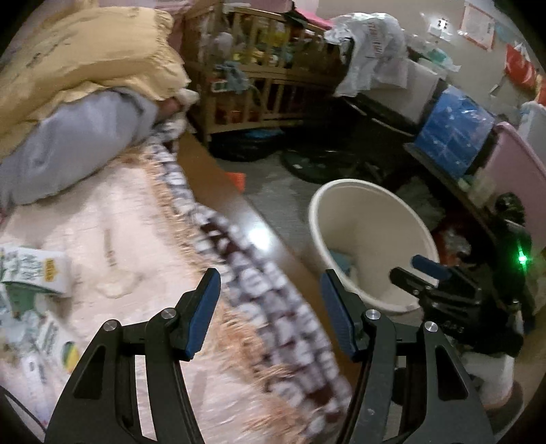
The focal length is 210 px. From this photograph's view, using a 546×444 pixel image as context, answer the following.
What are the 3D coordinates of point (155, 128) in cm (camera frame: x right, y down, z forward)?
(-22.9, -18.9, 34.4)

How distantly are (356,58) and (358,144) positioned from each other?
2.182 feet

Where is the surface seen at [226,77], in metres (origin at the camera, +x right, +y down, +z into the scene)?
(-0.182, -0.609, 0.712)

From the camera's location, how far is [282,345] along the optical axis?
0.168m

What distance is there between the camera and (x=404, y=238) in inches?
15.23

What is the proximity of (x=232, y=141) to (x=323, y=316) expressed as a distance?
1019 mm

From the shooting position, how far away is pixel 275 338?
170 mm

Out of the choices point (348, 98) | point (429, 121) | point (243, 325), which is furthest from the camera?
point (348, 98)

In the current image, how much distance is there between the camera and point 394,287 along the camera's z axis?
0.384m

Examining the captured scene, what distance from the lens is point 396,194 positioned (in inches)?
36.50

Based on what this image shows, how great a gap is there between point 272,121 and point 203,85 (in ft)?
1.445

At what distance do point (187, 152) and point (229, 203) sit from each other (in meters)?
0.156

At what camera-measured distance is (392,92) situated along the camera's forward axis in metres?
0.823

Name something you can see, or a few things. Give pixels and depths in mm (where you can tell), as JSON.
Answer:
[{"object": "pink bin", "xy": [515, 170]}, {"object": "bucket", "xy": [371, 218], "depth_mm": 438}, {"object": "yellow pillow", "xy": [89, 54]}]

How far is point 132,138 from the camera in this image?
29.0cm

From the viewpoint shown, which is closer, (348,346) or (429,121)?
(348,346)

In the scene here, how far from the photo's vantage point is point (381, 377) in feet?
0.144

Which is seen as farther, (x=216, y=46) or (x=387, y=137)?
(x=387, y=137)
